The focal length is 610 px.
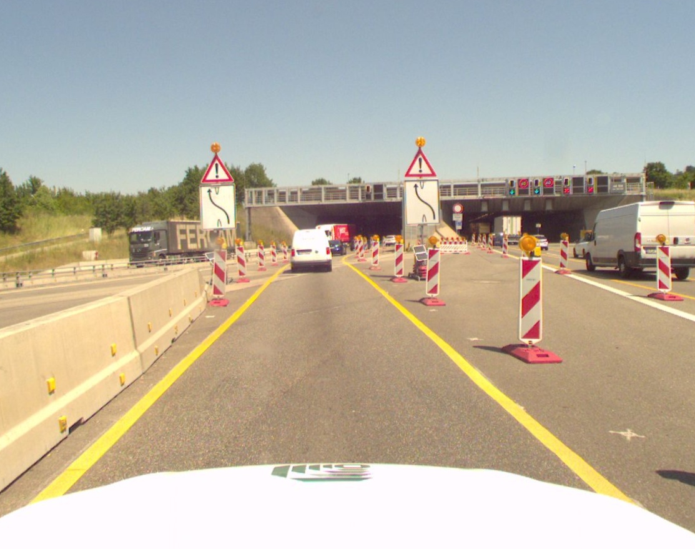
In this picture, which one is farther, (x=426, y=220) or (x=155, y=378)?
(x=426, y=220)

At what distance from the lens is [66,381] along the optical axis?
486cm

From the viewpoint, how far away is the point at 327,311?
1274 centimetres

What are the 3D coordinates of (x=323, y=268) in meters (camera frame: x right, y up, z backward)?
(-1.08, 0.30, -25.53)

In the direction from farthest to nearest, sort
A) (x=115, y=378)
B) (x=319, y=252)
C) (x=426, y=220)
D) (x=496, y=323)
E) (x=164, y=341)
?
(x=319, y=252) > (x=426, y=220) > (x=496, y=323) > (x=164, y=341) > (x=115, y=378)

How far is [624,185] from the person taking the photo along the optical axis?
257 feet

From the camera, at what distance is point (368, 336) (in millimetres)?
9611

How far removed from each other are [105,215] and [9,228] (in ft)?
49.5

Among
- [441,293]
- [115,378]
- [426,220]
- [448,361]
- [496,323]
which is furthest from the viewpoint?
[426,220]

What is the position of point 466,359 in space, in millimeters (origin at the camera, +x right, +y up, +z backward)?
(1460, -1032, -7767)

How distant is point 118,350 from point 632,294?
545 inches

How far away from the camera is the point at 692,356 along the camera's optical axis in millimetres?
8002

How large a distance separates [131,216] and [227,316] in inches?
2464

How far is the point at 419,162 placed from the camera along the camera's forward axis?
71.0 feet

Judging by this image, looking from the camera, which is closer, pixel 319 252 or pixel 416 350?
pixel 416 350

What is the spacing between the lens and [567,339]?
923 centimetres

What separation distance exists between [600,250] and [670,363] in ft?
57.5

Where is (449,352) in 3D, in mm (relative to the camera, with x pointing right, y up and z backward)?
(1397, -1055, -8647)

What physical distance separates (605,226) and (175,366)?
2001 cm

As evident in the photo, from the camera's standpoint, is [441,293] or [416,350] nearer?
[416,350]

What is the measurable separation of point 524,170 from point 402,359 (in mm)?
77325

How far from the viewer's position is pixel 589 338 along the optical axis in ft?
31.0

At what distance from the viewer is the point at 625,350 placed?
845 centimetres
